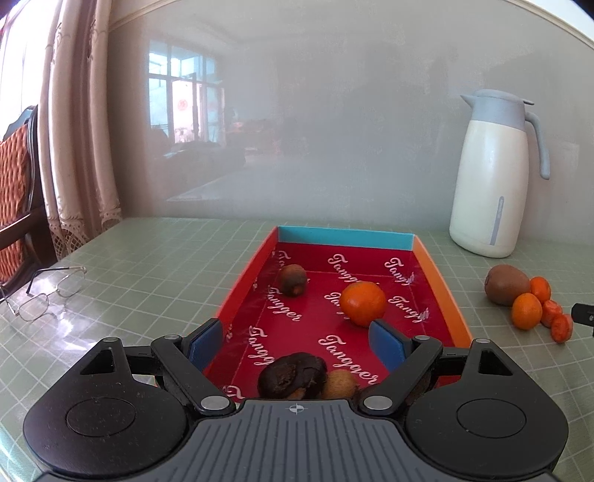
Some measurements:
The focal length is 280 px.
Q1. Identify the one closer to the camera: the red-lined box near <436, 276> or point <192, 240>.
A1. red-lined box near <436, 276>

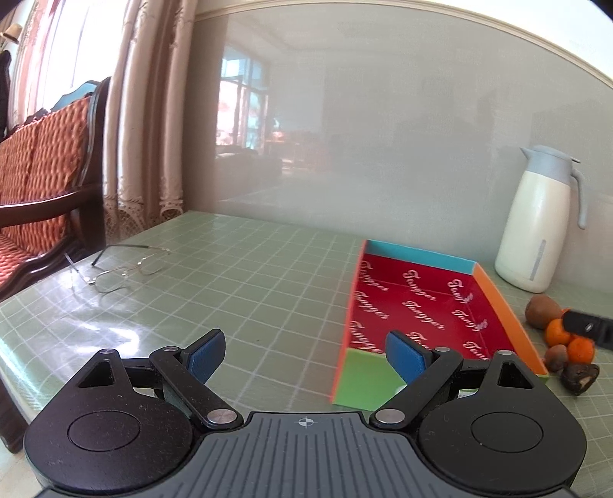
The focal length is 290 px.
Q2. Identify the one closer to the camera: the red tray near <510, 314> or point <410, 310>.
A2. red tray near <510, 314>

